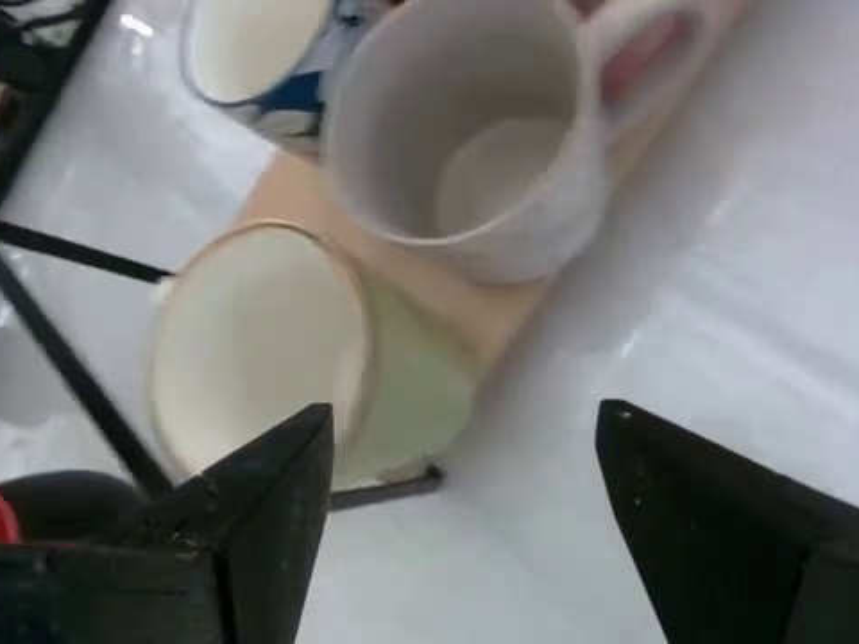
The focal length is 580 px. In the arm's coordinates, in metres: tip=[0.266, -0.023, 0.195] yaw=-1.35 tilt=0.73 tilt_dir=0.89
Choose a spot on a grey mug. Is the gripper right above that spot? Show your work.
Grey mug: pixel (448, 133)
Spot straight below the gripper: (629, 434)
Error right in the picture ≈ -0.063 m
Error up in the picture ≈ 0.141 m
Picture right, in the arm's axes = (cos(yaw), sin(yaw)) = (cos(-1.35), sin(-1.35)) = (0.219, -0.976)
Picture up, in the arm's axes = (-sin(yaw), cos(yaw)) = (0.976, 0.219)
Move = error right × picture right + error up × picture up = -0.063 × (0.219, -0.976) + 0.141 × (0.976, 0.219) = (0.124, 0.092) m
Target = tip + move = (0.266, -0.023) + (0.124, 0.092) = (0.390, 0.069) m
Length of the move = √(0.124² + 0.092²) = 0.154 m
Lined up (within 0.02 m)? 0.154 ≥ 0.02, so no
